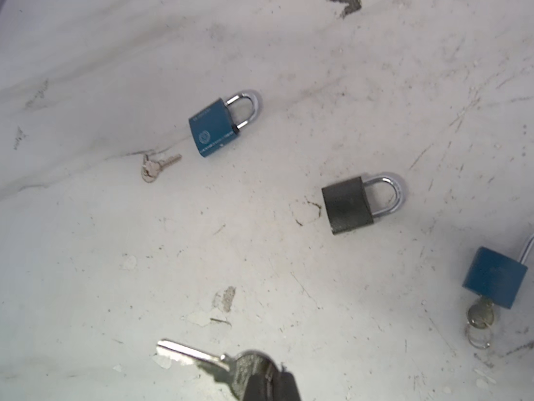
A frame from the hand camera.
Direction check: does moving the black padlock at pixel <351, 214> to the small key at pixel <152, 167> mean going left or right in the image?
Left.

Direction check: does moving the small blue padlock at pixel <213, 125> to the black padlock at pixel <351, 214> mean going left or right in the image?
Right.

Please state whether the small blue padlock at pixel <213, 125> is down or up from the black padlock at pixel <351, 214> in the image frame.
Up.

